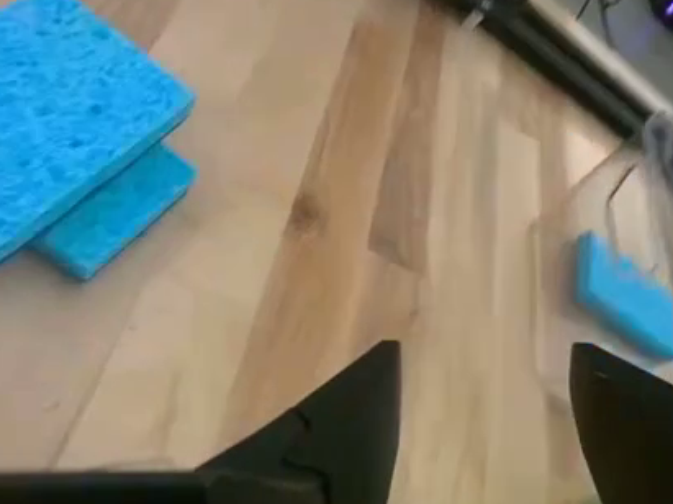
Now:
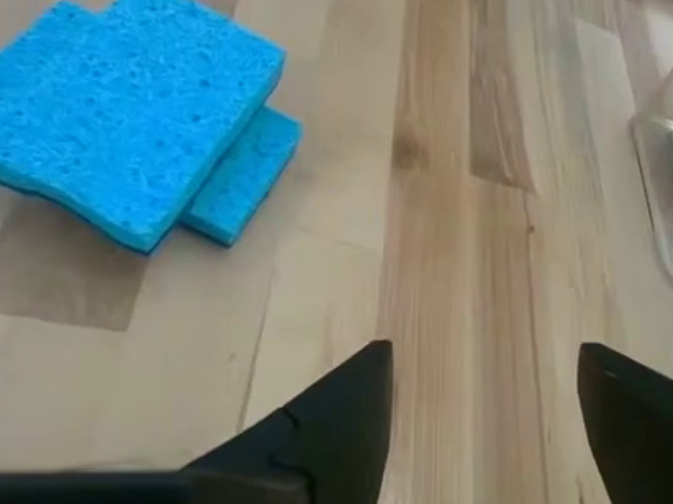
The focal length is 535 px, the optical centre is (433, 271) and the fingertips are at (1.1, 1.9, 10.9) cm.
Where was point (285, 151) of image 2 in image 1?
[172, 193]
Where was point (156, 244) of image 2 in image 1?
out of view
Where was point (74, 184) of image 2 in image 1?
out of view
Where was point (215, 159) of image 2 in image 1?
[87, 190]
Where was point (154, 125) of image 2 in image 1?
[23, 141]
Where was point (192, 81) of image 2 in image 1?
[82, 104]
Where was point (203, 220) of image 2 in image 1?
[58, 250]
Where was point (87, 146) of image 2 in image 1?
out of view
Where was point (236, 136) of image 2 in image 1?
[119, 170]
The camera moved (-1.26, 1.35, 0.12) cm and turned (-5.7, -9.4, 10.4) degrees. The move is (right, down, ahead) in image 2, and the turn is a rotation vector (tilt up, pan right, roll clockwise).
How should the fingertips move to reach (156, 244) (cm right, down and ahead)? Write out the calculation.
In image 1: out of view, so can't triangulate
Estimated depth ~ 17.7 cm
Right of the camera = (x - centre x) * depth / focal length = (156 - 433) * 17.7 / 535 = -9.2 cm
Down from the camera = (y - centre y) * depth / focal length = (244 - 271) * 17.7 / 535 = -0.9 cm
From the fingertips = (right, down, depth) - fingertips = (-9.2, -0.9, 17.7) - (1.1, 1.9, 10.9) = (-10.3, -2.8, 6.8) cm
Between the fingers? no
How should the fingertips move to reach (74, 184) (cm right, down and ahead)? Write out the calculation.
In image 1: out of view, so can't triangulate
Estimated depth ~ 16.5 cm
Right of the camera = (x - centre x) * depth / focal length = (74 - 433) * 16.5 / 535 = -11.1 cm
Down from the camera = (y - centre y) * depth / focal length = (184 - 271) * 16.5 / 535 = -2.7 cm
From the fingertips = (right, down, depth) - fingertips = (-11.1, -2.7, 16.5) - (1.1, 1.9, 10.9) = (-12.2, -4.6, 5.6) cm
Between the fingers? no
